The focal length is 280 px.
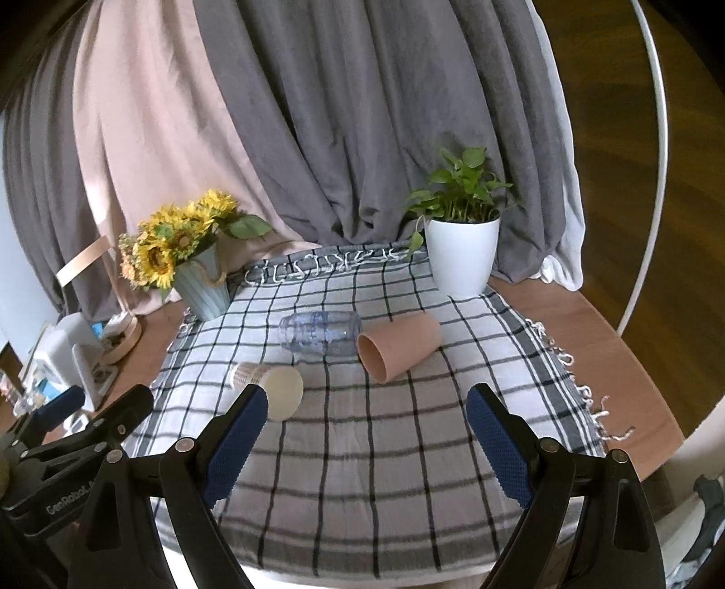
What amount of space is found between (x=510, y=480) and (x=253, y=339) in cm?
49.9

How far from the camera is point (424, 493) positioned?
24.5 centimetres

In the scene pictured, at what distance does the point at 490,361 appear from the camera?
1.230 ft

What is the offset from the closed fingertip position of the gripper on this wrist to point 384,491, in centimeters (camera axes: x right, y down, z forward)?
(1.8, 15.6, 12.5)

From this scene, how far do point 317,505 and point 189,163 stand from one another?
69.7 cm

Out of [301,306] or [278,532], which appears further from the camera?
[301,306]

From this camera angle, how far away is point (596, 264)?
0.406 meters

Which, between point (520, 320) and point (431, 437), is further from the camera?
point (520, 320)

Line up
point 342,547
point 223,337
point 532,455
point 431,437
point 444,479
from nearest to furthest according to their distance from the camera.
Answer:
point 532,455, point 342,547, point 444,479, point 431,437, point 223,337

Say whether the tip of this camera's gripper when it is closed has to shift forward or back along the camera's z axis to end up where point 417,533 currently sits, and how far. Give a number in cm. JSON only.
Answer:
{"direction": "forward", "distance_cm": 8.1}

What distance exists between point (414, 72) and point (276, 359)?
1.974 ft

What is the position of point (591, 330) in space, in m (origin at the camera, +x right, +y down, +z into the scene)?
(0.409, 0.035, 0.385)

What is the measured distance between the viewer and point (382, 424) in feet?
1.071

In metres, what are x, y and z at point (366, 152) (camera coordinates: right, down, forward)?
(0.000, -0.302, 0.473)

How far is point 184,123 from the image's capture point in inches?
16.14

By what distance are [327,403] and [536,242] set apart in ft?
1.559

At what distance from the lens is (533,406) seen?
0.300 m

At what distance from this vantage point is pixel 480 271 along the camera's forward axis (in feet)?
1.553

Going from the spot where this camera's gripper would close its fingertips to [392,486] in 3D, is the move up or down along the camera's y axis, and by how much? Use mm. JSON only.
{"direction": "down", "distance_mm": 152}

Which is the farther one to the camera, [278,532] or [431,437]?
[431,437]

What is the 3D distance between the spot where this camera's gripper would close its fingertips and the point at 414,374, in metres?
0.268

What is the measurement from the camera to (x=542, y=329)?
403 mm

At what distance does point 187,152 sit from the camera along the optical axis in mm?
461

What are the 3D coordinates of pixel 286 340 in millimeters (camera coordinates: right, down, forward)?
(-126, 46, 428)

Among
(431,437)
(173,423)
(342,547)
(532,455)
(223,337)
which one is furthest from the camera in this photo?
(223,337)

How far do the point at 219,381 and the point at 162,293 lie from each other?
0.212 metres

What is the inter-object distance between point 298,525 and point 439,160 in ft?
2.140
